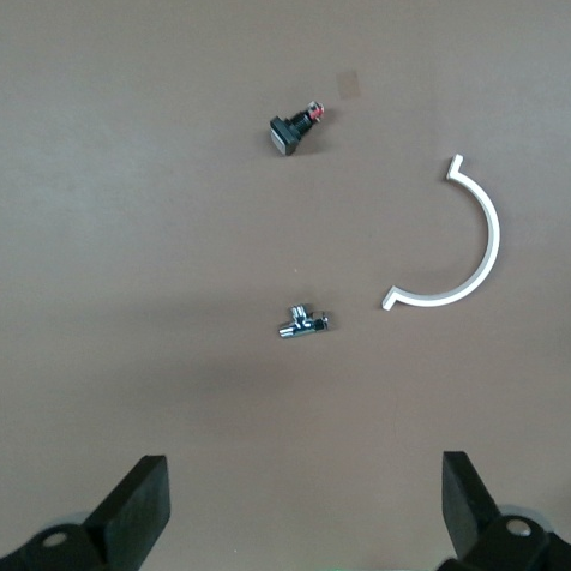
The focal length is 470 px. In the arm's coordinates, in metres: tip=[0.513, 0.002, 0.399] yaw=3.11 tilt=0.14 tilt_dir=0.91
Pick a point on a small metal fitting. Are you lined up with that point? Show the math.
Small metal fitting: pixel (301, 320)
Where the gripper would land: (357, 270)
Error right in the picture ≈ -0.067 m
Error up in the picture ≈ -0.059 m
Picture right, in the arm's axes = (cos(yaw), sin(yaw)) = (cos(3.11), sin(3.11)) = (-1.000, 0.032)
Picture up, in the arm's axes = (-sin(yaw), cos(yaw)) = (-0.032, -1.000)
Move = error right × picture right + error up × picture up = -0.067 × (-1.000, 0.032) + (-0.059) × (-0.032, -1.000) = (0.069, 0.057) m
Target = tip + move = (0.513, 0.002) + (0.069, 0.057) = (0.582, 0.059) m
Distance to move = √(0.069² + 0.057²) = 0.089 m
Lined up (within 0.02 m)? 0.089 ≥ 0.02, so no
